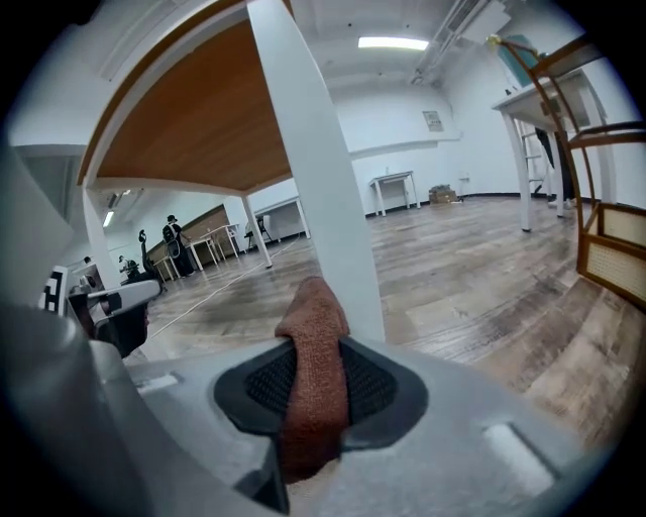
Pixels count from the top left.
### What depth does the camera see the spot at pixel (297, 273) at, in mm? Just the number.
957

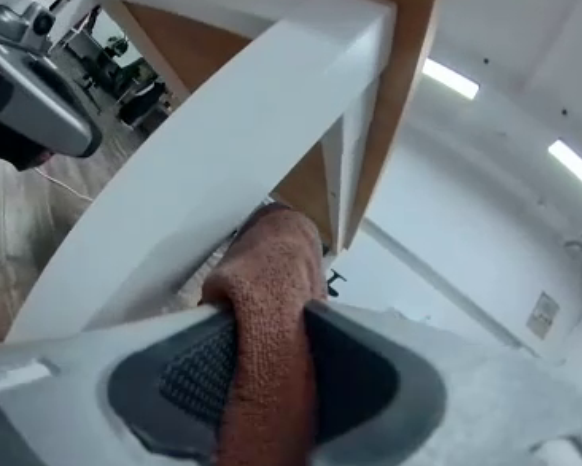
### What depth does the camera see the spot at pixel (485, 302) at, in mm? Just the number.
2752

